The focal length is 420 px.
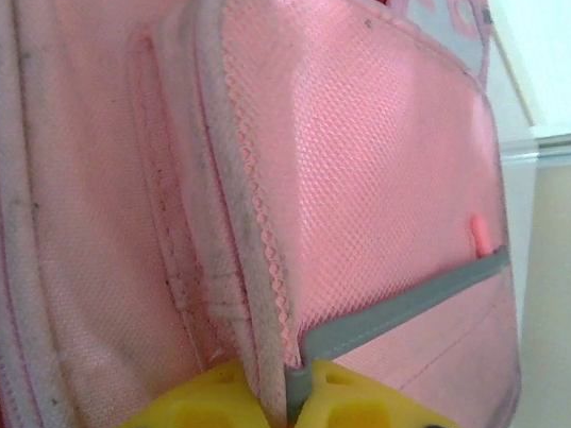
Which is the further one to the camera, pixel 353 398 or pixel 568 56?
pixel 568 56

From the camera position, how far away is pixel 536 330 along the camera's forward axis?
2.144ft

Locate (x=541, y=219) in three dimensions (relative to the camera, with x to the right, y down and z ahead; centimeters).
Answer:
(44.1, 0.9, 72.1)

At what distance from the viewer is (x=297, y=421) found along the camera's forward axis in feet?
0.22

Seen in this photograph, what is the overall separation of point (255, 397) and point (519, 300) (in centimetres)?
66.2

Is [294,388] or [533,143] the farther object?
[533,143]

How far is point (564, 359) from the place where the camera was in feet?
2.03

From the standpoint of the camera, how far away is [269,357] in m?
0.08

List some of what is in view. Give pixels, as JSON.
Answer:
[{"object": "mesh pocket", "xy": [363, 176]}, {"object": "grey band", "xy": [405, 308]}]

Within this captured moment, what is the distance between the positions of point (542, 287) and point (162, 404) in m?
0.75

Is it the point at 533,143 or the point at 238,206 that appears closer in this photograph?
the point at 238,206

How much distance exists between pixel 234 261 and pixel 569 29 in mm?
635

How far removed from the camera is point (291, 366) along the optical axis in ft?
0.26

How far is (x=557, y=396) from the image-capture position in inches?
23.76

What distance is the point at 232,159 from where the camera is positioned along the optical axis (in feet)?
0.27

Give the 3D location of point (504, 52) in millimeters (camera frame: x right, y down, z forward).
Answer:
(305, -225, 588)

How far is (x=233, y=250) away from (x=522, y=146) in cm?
69.5

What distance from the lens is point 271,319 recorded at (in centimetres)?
8.0
